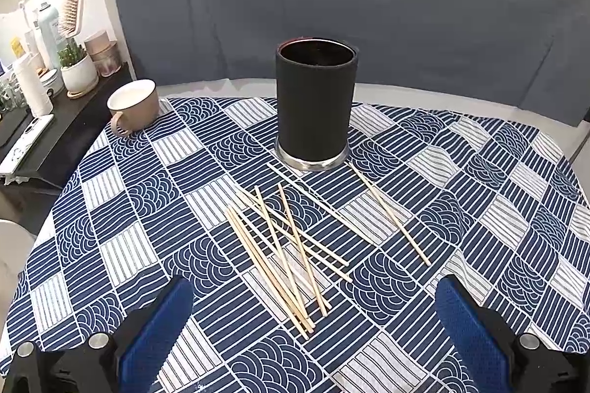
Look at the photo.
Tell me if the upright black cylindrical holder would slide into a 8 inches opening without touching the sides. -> Yep
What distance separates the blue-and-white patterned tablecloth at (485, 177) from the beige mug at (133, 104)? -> 24.1 inches
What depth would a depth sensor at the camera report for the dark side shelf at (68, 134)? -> 16.2 inches
